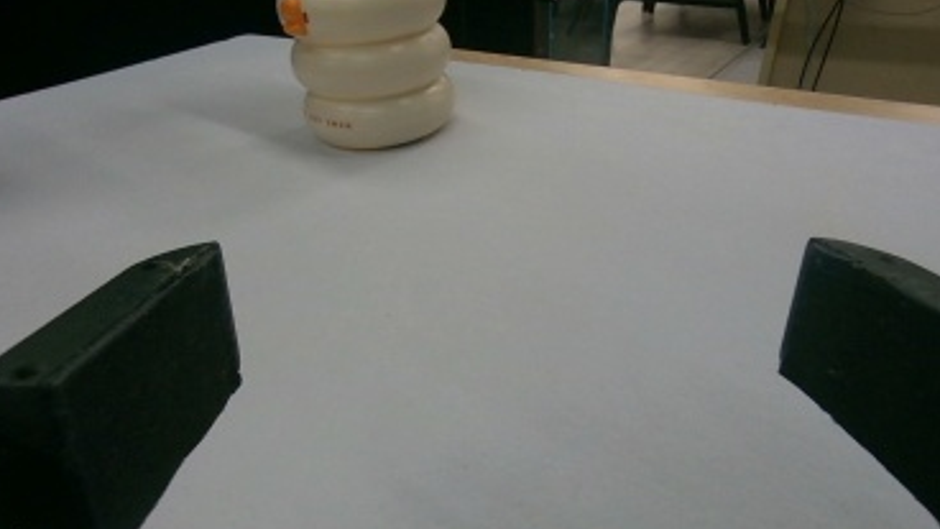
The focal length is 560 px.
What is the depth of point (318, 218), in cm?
29.4
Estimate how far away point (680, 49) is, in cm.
308.0
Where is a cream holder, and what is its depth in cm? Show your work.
Pixel: (369, 54)
Edges: (294, 68), (448, 46)
Apparent span = sqrt((448 - 294)^2 + (68 - 46)^2) = 156 px
Physical span ≈ 9.6 cm
Depth = focal length * physical span / apparent span = 560 * 9.6 / 156 = 34.5 cm
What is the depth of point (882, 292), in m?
0.07
